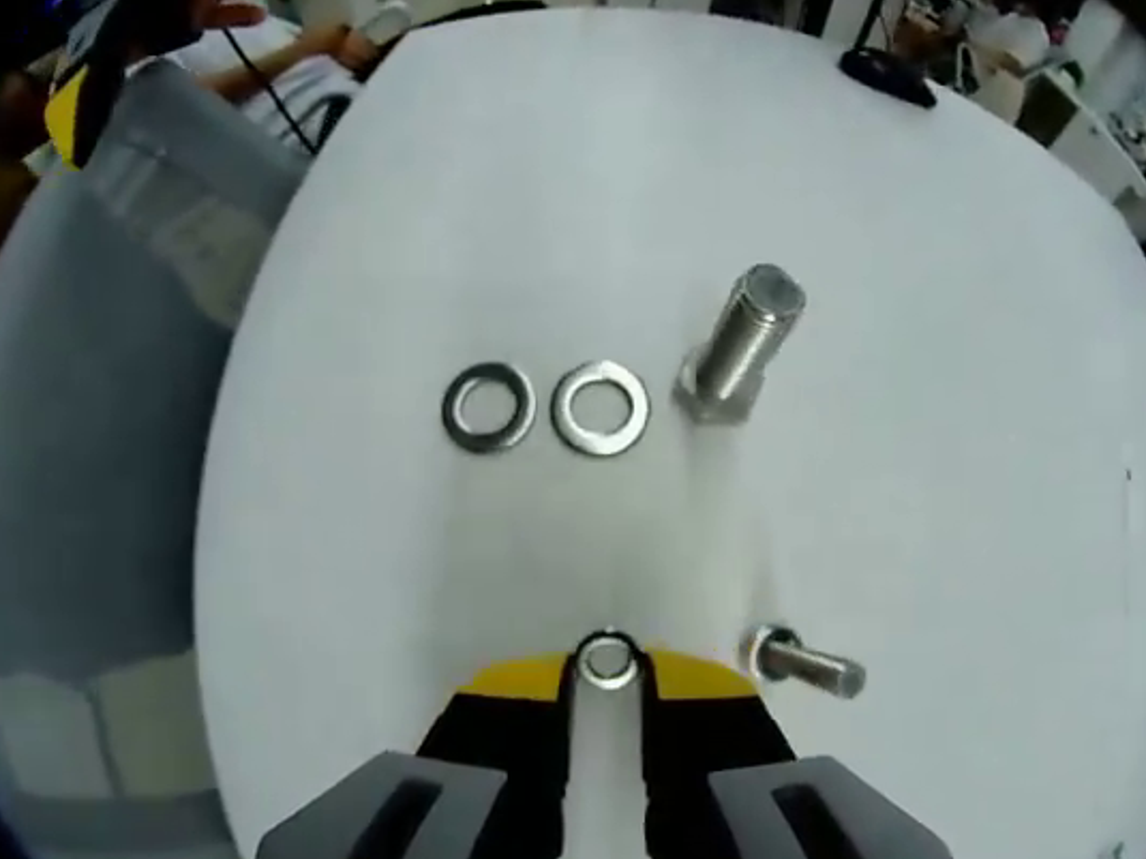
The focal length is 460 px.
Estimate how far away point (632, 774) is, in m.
0.129
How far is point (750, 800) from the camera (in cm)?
4.9
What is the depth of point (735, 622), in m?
0.143
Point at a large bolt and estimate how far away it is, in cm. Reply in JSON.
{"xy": [720, 371], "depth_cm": 13.5}
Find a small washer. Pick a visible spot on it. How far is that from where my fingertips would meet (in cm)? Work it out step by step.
Where the fingertips would meet: at (606, 663), depth ≈ 12.5 cm
Small washer: at (602, 371), depth ≈ 16.6 cm
Ahead = object depth - fingertip depth = 16.6 - 12.5 = 4.1 cm
Right of the fingertips ≈ 0.0 cm
Down from the fingertips ≈ -9.3 cm
Distance = √(ahead² + right² + down²) = √(4.1² + 0.0² + (-9.3)²) = 10.2 cm
